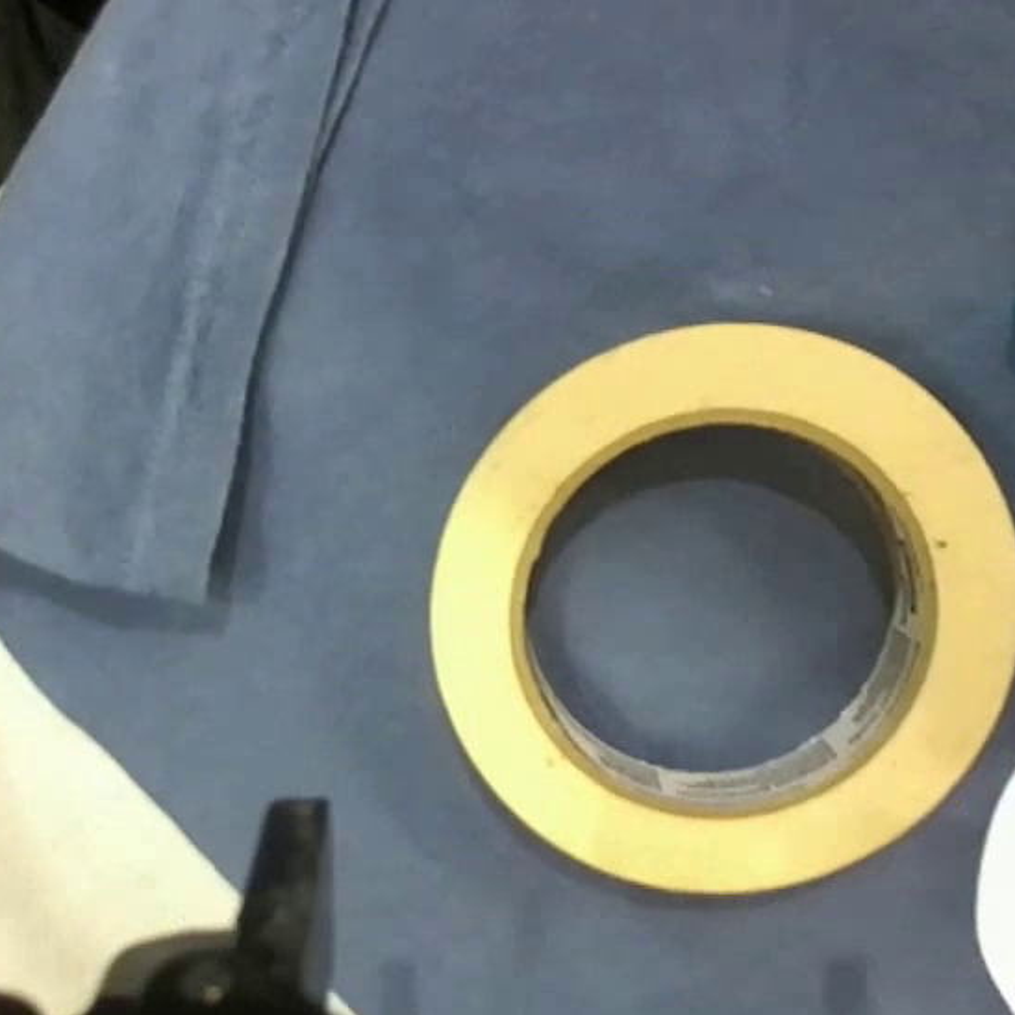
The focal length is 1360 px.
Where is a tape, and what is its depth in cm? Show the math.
Location: (764, 827)
Opposite edges: (726, 325), (726, 893)
Apparent size = 893 - 325 = 568 px
True size ≈ 12.2 cm
Distance from the camera = focal length · true size / apparent size = 1360 · 12.2 / 568 = 29.2 cm
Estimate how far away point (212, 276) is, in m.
0.274
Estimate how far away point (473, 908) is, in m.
0.318
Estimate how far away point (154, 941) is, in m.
0.323
